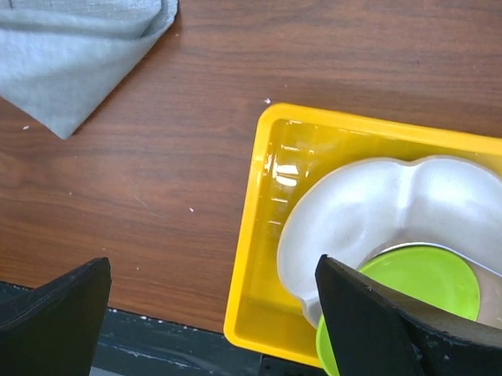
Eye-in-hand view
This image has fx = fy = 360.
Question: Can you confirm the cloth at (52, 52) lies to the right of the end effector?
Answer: no

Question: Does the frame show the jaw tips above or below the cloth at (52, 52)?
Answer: Below.

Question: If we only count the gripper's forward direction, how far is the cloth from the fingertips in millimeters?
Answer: Approx. 253 millimeters.

